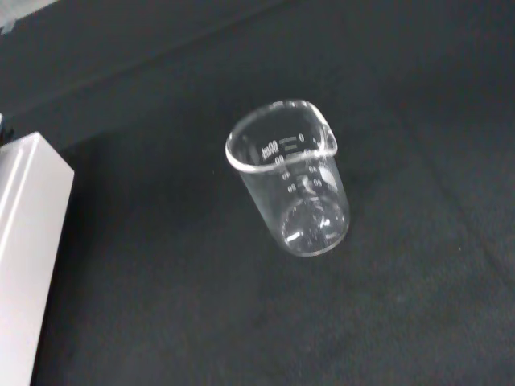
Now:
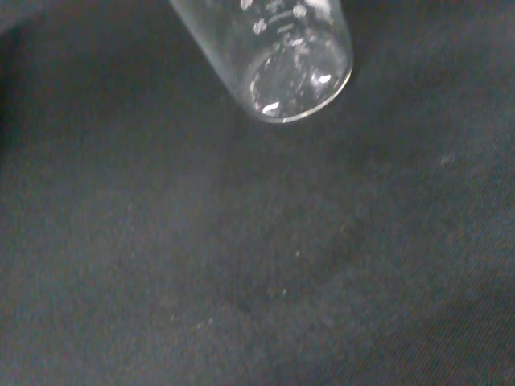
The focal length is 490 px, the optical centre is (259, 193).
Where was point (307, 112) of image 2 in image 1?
[319, 252]
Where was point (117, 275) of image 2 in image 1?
[188, 349]
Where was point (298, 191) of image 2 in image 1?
[311, 306]
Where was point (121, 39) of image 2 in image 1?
[186, 168]
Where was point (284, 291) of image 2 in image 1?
[299, 372]
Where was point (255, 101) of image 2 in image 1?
[285, 238]
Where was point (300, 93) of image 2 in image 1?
[315, 238]
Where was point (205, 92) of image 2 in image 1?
[249, 223]
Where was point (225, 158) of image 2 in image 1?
[263, 275]
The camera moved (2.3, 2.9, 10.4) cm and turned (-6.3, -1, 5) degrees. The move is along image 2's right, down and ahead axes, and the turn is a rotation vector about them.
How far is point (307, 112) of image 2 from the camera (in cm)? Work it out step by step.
In image 1: (319, 252)
Lens distortion: small
With the camera's turn undone = (319, 252) rotated by (6.3, 1, -5) degrees = (330, 192)
Parallax in y = 192 - 112 = 80 px
Pixels from centre = 192 - 193 = -1 px
Depth = (focal length * move down - pixels from centre * move ahead) / parallax = (490 * 2.9 - (-1) * 10.4) / 80 = (1421 - (-10.4)) / 80 = 1431.4 / 80 = 17.9 cm
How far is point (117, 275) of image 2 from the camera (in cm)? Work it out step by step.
In image 1: (188, 349)
Lens distortion: small
With the camera's turn undone = (188, 349) rotated by (6.3, 1, -5) degrees = (210, 296)
Parallax in x = 210 - 117 = 93 px
Pixels from centre = 210 - 259 = -49 px
Depth = (focal length * move right - pixels from centre * move ahead) / parallax = (490 * 2.3 - (-49) * 10.4) / 93 = (1127 - (-509.6)) / 93 = 1636.6 / 93 = 17.6 cm
